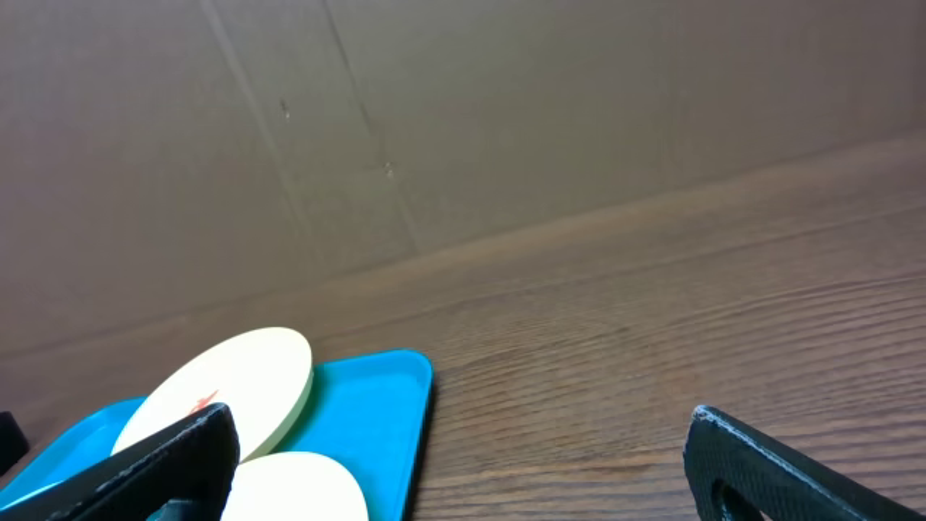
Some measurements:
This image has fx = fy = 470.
L/R offset from the gripper to the tray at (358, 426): Left by 8.3 cm.
the tray approach-axis distance ahead of gripper: 21.6 cm.
